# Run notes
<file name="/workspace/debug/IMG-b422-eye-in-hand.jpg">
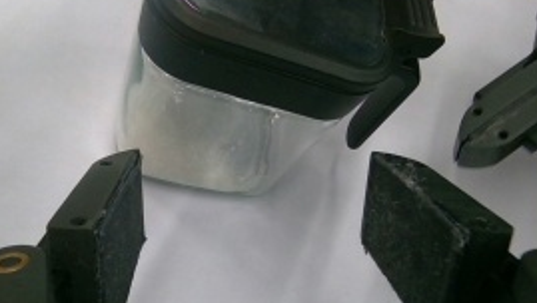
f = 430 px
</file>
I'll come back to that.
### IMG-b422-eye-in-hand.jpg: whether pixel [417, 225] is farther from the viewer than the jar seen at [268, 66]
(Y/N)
N.

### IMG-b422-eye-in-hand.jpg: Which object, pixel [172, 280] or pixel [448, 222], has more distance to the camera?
Pixel [172, 280].

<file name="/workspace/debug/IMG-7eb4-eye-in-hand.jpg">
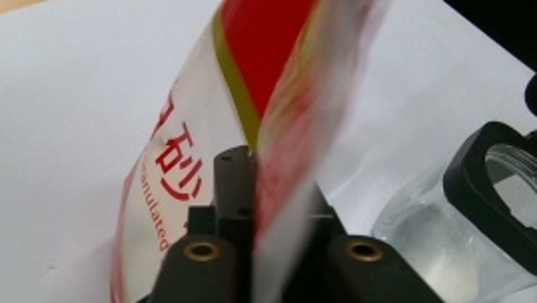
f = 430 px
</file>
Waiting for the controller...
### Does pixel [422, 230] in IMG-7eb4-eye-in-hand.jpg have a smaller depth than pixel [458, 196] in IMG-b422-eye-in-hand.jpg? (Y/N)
N.

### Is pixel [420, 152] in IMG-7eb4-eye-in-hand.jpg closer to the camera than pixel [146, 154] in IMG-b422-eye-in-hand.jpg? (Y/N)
N.

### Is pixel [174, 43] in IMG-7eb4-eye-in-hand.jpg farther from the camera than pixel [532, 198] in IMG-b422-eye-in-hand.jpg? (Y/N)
Y.

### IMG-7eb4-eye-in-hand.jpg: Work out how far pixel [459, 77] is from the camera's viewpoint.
17.7in.

